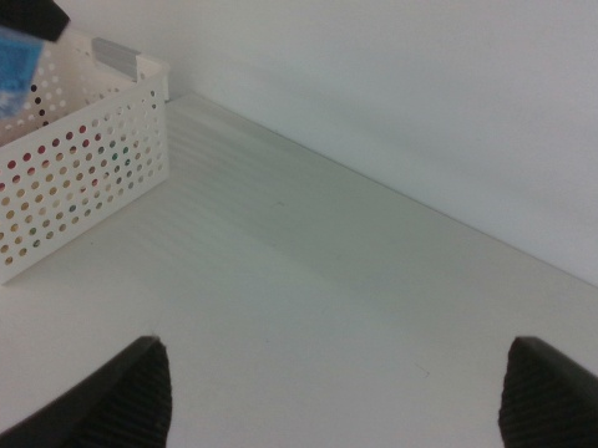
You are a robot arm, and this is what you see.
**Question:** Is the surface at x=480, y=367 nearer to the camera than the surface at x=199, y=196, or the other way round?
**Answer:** The surface at x=480, y=367.

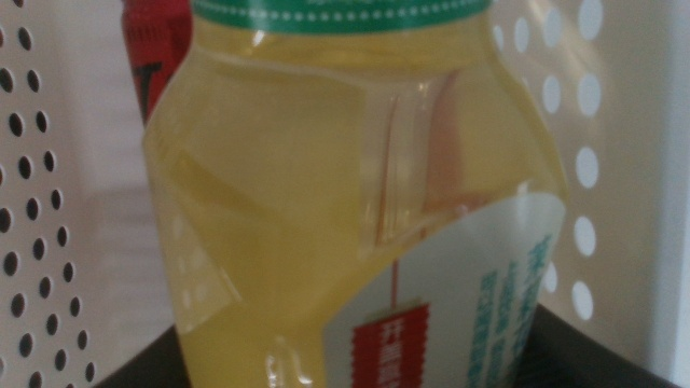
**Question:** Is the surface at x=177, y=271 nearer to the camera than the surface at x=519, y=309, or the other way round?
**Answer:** The surface at x=519, y=309.

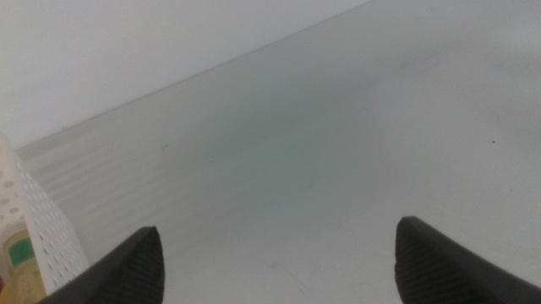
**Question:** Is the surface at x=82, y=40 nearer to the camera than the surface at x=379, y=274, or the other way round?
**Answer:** The surface at x=379, y=274.

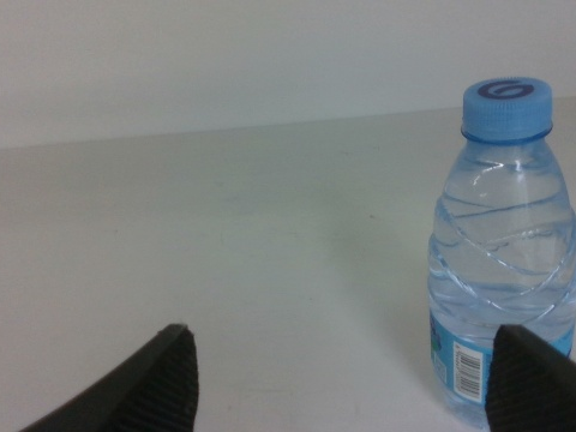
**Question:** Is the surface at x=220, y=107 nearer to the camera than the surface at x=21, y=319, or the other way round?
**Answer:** The surface at x=21, y=319.

